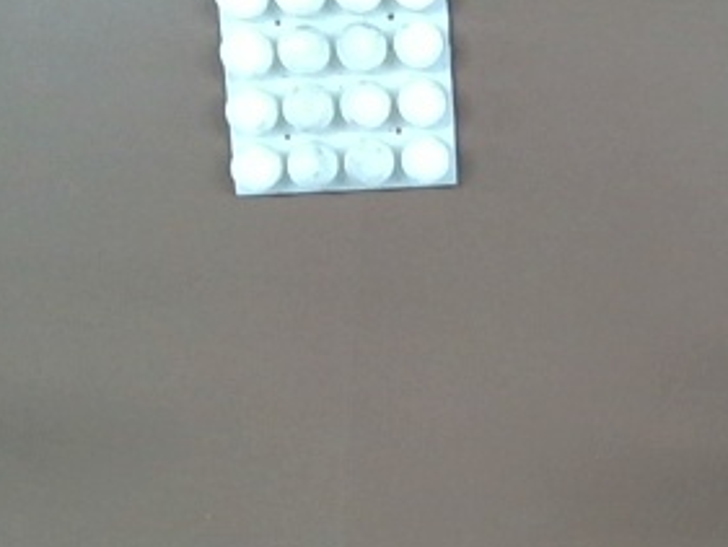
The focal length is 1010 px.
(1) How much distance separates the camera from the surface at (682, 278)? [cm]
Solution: 57.1 cm
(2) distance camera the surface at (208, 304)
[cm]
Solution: 61.2 cm
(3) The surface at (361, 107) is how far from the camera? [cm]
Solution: 56.6 cm
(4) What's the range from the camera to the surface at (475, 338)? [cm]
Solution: 59.4 cm
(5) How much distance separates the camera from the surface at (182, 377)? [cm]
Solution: 62.2 cm
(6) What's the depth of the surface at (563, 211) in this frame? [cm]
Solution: 57.4 cm
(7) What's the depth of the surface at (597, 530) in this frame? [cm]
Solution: 60.5 cm
